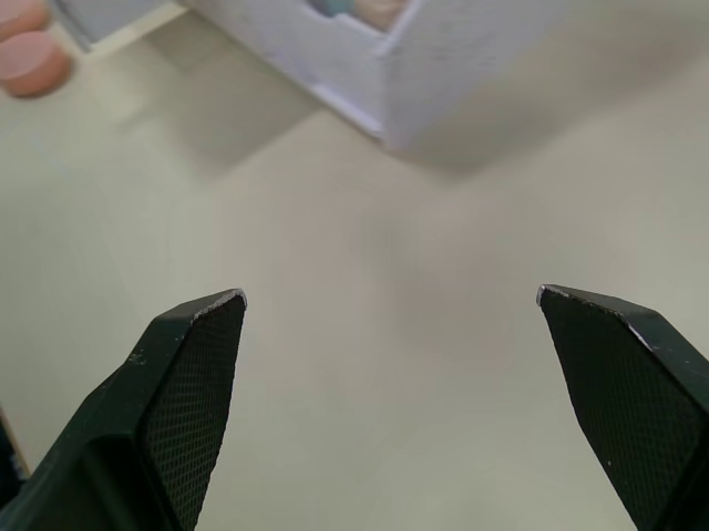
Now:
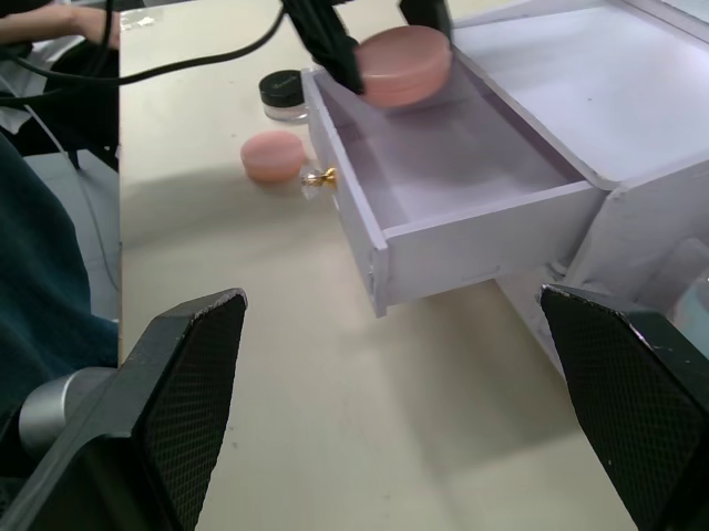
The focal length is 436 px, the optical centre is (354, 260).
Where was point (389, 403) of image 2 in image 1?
[158, 147]
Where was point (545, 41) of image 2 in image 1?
out of view
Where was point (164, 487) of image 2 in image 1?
on the gripper
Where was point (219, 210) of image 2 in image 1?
out of view
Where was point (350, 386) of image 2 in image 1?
[124, 149]
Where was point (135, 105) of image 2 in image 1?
out of view
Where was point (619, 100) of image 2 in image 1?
out of view
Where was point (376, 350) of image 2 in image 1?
[141, 118]
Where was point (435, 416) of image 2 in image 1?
[197, 141]
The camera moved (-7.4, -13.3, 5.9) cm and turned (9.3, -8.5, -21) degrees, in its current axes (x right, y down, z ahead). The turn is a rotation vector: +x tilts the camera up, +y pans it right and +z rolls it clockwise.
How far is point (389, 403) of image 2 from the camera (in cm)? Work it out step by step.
Match in image 1: (158, 147)
Lens distortion: small
Corrected for the turn = (158, 147) rotated by (-9.3, 8.5, 21) degrees = (272, 176)
Disparity in y = 176 − 403 = -227 px
Pixels from centre = 176 − 260 = -84 px
Depth = (focal length × move down − pixels from centre × move ahead) ÷ disparity = (436 × (-13.3) − (-84) × 5.9) ÷ (-227) = (-5798.8 − (-495.6)) ÷ (-227) = -5303.2 ÷ (-227) = 23.4 cm
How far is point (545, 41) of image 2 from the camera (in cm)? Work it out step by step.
Match in image 1: out of view, so can't triangulate
Depth by eye ≈ 24.0 cm
